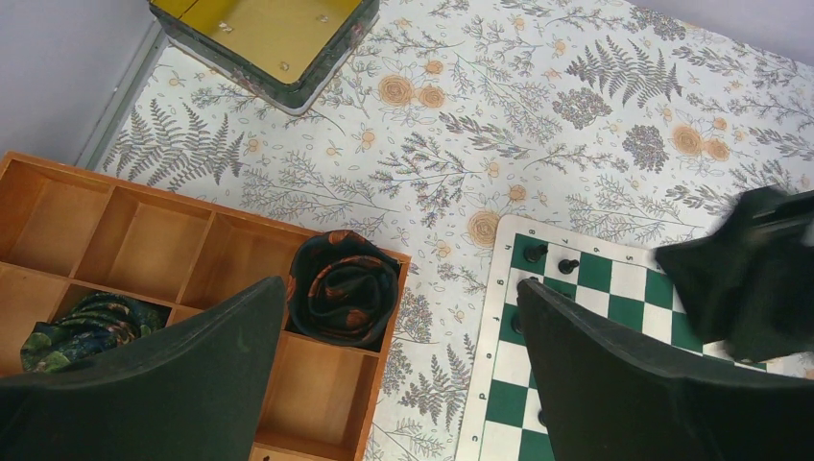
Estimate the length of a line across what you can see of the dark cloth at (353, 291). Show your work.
Real span ≈ 8.7 cm
Opposite edges: (290, 270), (394, 305)
Apparent span = sqrt((394 - 290)^2 + (305 - 270)^2) = 110 px
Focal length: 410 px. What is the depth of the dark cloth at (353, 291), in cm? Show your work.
Depth = focal length * real span / apparent span = 410 * 8.7 / 110 = 32.4 cm
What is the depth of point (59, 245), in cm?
36.2
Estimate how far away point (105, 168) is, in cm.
39.0
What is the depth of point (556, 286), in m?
0.424
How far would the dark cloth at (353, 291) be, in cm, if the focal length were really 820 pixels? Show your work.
Depth = focal length * real span / apparent span = 820 * 8.7 / 110 = 64.9 cm
